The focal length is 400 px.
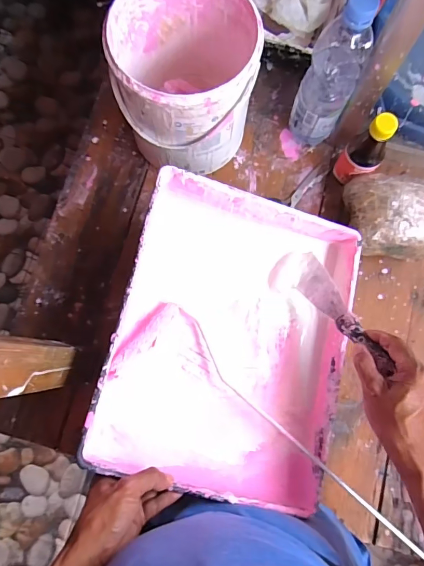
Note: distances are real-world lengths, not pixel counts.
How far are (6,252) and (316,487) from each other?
127.2 centimetres

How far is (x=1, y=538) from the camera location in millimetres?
1183

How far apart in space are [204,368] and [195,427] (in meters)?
0.068

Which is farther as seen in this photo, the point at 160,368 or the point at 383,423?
the point at 160,368

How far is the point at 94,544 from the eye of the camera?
1.088 feet

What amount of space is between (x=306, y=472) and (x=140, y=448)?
0.653ft

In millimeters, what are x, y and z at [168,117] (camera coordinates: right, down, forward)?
(-51, -198, 470)

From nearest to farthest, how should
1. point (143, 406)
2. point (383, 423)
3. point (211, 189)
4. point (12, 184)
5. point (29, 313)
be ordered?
1. point (383, 423)
2. point (143, 406)
3. point (211, 189)
4. point (29, 313)
5. point (12, 184)

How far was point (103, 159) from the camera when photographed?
2.045 ft

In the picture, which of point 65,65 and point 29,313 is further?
point 65,65

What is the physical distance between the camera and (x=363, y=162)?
555 mm

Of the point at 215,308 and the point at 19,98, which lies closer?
the point at 215,308

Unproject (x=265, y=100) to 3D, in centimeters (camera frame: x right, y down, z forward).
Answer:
(8.8, -30.0, 65.2)

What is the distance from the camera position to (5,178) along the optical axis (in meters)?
1.408

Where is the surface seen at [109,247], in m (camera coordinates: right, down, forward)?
(-0.155, -0.054, 0.596)

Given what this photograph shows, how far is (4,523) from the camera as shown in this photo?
3.920 feet

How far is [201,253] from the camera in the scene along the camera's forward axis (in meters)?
0.527

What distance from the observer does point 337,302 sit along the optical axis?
0.485 metres

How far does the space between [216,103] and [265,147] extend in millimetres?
194

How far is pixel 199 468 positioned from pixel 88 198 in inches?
16.48

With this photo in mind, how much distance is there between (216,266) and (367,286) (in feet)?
0.770

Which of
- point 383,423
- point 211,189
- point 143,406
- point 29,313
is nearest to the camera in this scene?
point 383,423

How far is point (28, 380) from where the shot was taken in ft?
1.182
